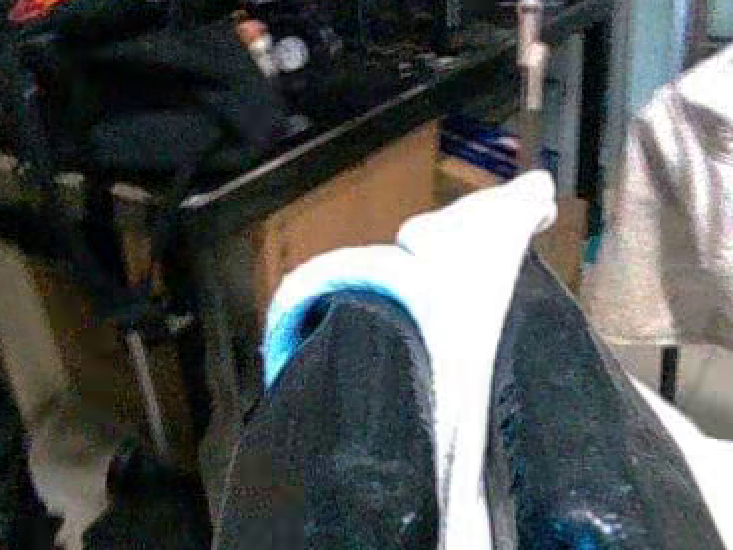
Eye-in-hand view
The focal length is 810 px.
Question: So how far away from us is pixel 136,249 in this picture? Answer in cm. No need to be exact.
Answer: 99 centimetres

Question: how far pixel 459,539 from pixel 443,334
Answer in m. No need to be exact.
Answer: 0.02 metres

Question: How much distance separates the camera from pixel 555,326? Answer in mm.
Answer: 75 millimetres

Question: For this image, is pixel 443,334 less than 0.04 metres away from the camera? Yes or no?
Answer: no

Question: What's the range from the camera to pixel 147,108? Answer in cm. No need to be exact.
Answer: 91 centimetres

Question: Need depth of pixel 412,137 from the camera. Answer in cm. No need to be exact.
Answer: 122 centimetres

